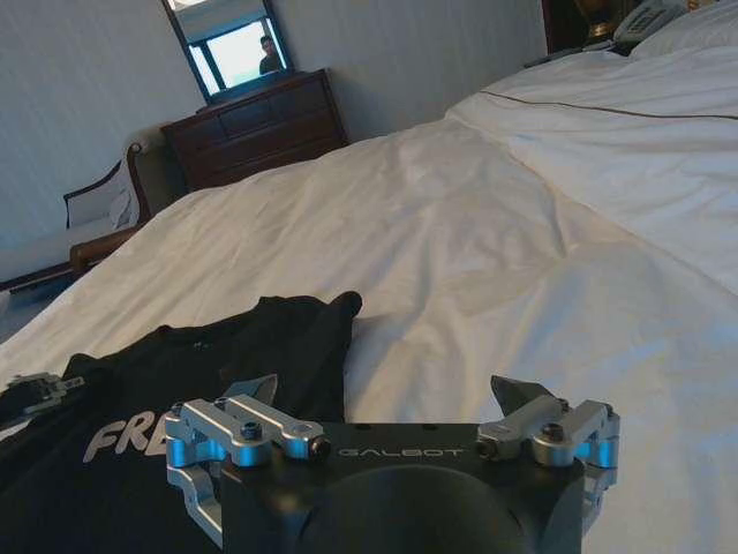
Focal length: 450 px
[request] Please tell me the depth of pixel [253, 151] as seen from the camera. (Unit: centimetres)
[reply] about 306.5 centimetres
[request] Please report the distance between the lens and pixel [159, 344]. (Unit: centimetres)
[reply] about 64.6 centimetres
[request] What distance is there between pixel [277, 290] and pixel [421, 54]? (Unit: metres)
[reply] about 3.090 metres
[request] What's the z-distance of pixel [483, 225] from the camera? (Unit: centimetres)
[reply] about 68.6 centimetres
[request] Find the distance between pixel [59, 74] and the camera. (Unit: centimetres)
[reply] about 325.3 centimetres
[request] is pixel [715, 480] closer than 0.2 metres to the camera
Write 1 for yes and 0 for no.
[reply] 0
